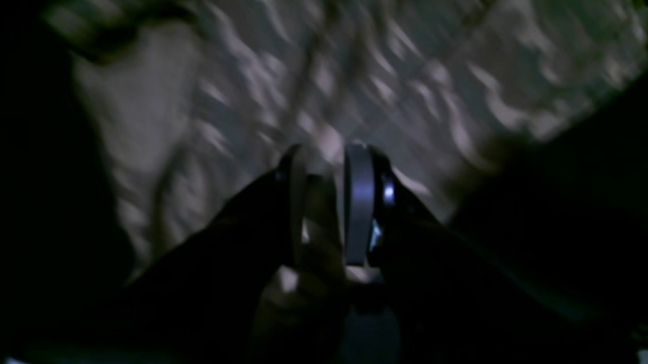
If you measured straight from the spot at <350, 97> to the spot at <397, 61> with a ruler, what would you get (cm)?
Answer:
~4.1cm
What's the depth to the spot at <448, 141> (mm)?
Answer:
~193mm
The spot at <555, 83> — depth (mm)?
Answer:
~182mm
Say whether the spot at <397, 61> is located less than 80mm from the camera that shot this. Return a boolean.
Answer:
false
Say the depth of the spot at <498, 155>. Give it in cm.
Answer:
~18.6cm
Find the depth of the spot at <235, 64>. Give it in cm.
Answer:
~21.8cm
